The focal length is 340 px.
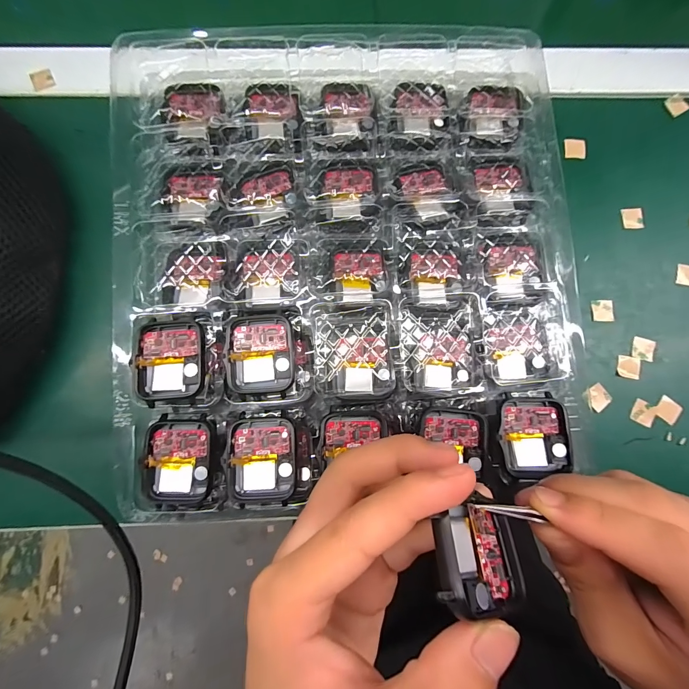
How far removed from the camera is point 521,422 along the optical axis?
7.39 inches

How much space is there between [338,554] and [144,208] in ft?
0.690

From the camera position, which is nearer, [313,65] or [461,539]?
[461,539]

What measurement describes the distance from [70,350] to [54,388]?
1.06 inches

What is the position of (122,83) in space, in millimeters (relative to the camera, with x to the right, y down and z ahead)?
(-133, -156, 201)

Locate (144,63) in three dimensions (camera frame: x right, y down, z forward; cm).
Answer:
(-12.3, -17.3, 20.7)

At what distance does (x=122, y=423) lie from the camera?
18.1 cm

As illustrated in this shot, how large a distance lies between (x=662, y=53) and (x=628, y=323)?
22.3cm

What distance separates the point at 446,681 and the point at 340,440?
0.102 metres

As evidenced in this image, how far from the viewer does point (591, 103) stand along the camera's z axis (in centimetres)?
25.6

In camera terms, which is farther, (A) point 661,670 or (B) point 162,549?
(B) point 162,549

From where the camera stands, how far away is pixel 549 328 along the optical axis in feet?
0.663

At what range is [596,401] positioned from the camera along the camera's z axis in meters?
0.228

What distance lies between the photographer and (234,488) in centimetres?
18.0

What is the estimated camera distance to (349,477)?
0.144 metres

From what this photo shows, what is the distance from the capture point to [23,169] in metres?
0.211

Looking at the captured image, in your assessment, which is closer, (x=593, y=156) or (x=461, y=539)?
(x=461, y=539)

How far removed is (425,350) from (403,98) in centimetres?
16.6

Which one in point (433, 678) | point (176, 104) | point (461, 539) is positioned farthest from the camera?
point (176, 104)

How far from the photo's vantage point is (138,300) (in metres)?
0.194

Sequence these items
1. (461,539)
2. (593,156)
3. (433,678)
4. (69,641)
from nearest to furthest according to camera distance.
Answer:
1. (433,678)
2. (461,539)
3. (593,156)
4. (69,641)

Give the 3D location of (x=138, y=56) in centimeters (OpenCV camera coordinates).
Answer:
(-12.6, -17.6, 20.5)

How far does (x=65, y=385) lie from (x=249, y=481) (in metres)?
0.156
